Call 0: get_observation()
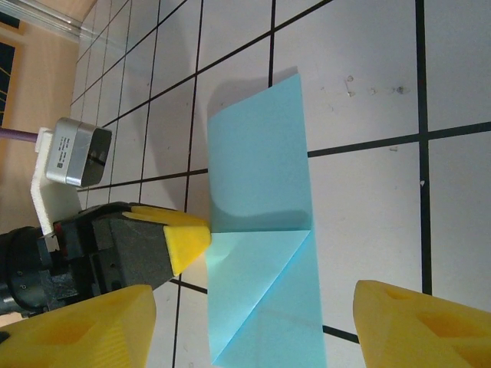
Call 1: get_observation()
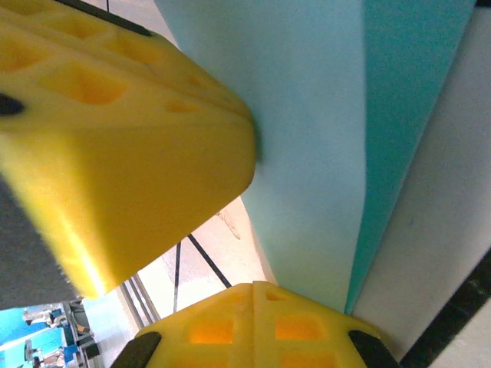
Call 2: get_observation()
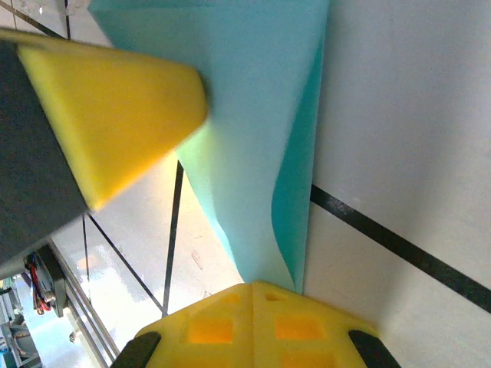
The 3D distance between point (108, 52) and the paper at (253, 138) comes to 3.9 centimeters.
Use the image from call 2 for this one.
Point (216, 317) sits 7.0 centimeters from the camera.
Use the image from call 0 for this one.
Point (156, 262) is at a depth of 19.7 centimeters.
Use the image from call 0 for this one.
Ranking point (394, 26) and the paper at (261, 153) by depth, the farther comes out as the paper at (261, 153).
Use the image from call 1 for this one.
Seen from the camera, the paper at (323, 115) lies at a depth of 5.9 centimeters.
